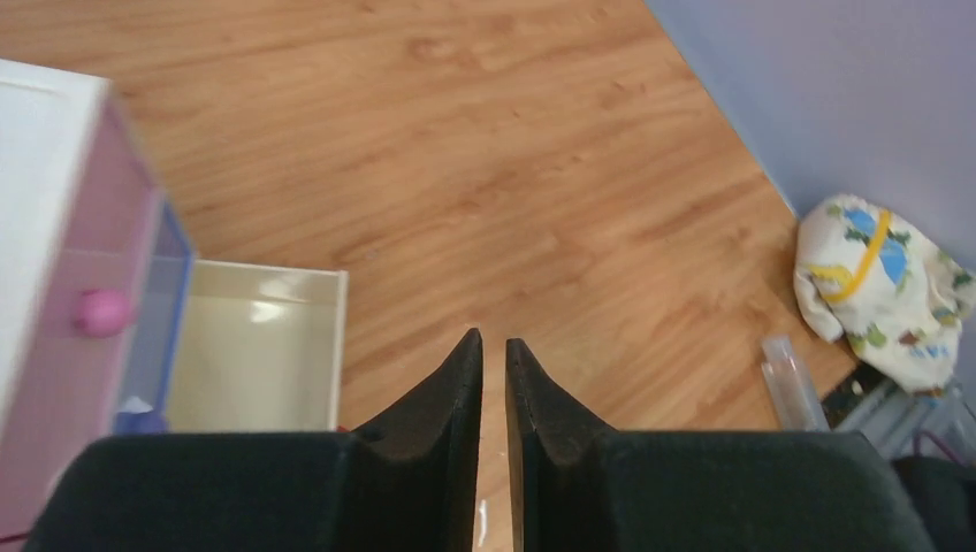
<question>Ignoring left-right and up-down, how far ahead of the fingers along the approach axis is the small red knob?
1) 5.0 cm
2) 2.4 cm</question>
<answer>2) 2.4 cm</answer>
<question>How far must I translate sideways so my jaws align with the drawer at pixel (66, 391)?
1) 15.1 cm to the right
2) 15.1 cm to the left</question>
<answer>2) 15.1 cm to the left</answer>
<question>Quick one: lateral offset from the jaws to the small red knob?
1) 14.6 cm to the left
2) 14.6 cm to the right</question>
<answer>1) 14.6 cm to the left</answer>
